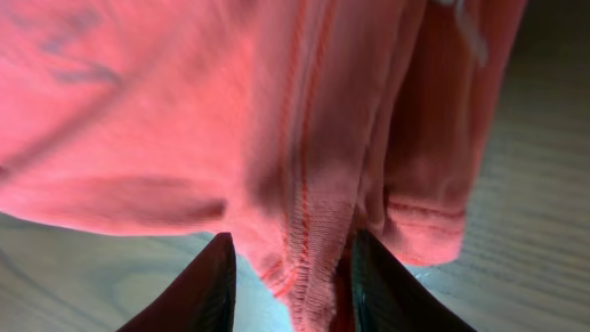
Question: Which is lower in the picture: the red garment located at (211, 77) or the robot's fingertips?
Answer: the robot's fingertips

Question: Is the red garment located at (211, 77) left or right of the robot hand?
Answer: left

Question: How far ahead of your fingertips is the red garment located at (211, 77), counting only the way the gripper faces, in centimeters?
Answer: 6.5 cm

